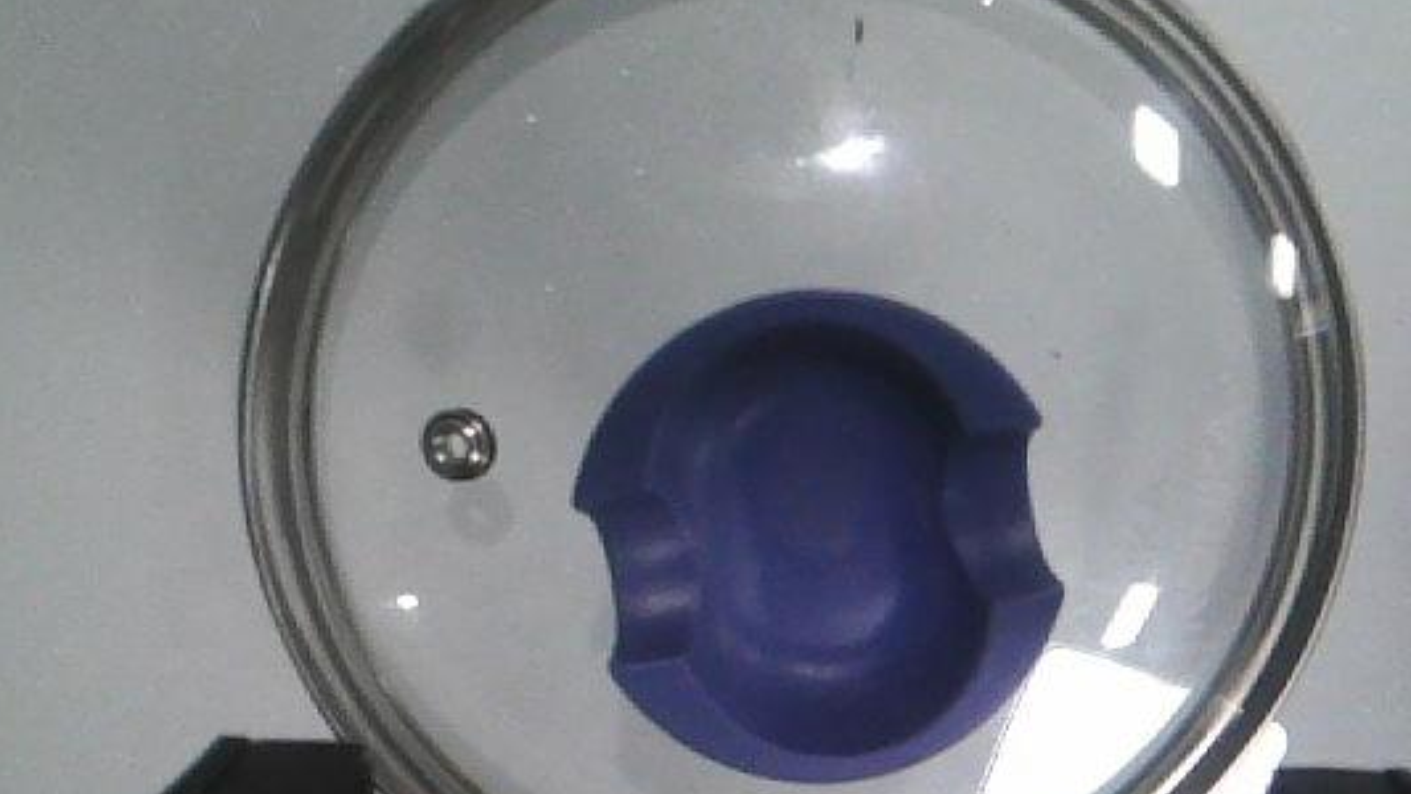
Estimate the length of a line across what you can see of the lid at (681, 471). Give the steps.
Actual size ≈ 18.0 cm
Opposite edges: (244, 471), (1356, 471)
Size in pixels = 1356 - 244 = 1112 px
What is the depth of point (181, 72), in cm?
19.7
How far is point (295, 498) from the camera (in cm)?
20.7
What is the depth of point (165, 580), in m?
0.213
